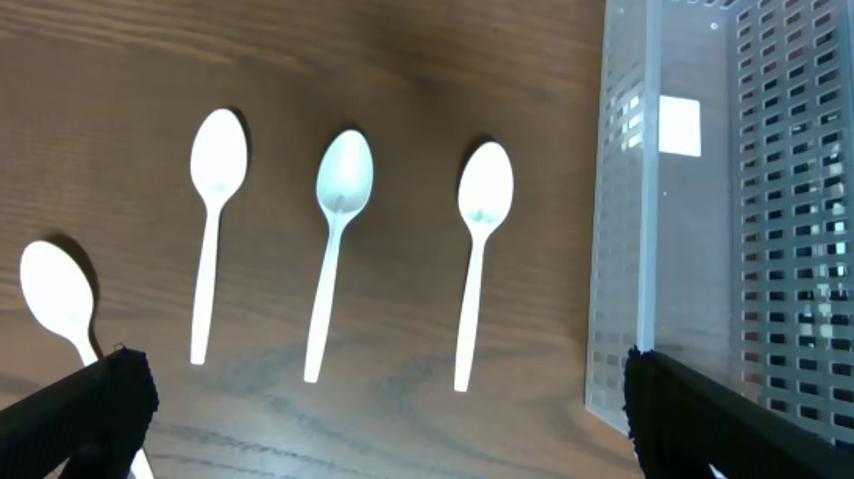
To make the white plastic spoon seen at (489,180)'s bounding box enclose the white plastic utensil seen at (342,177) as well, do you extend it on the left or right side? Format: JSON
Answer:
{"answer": "left"}
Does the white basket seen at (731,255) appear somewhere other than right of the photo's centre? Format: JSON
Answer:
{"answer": "no"}
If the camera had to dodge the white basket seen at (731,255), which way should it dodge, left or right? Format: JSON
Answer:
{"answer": "left"}
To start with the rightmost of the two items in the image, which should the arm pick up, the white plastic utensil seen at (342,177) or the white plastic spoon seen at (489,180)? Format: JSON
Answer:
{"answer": "the white plastic spoon"}
